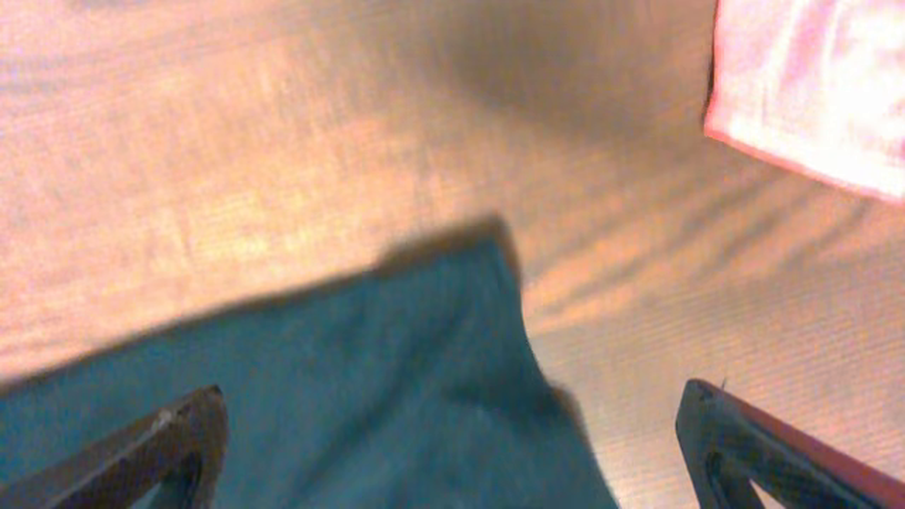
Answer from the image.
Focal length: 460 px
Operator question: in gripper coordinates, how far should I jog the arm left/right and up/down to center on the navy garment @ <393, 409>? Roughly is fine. left by 3 cm, down by 11 cm
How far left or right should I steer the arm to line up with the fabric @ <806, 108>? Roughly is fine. right by 18 cm
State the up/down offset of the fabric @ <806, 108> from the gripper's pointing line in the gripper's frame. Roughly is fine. up by 4 cm
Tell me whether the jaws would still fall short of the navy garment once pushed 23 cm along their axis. no
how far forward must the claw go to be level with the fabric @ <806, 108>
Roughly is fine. 17 cm
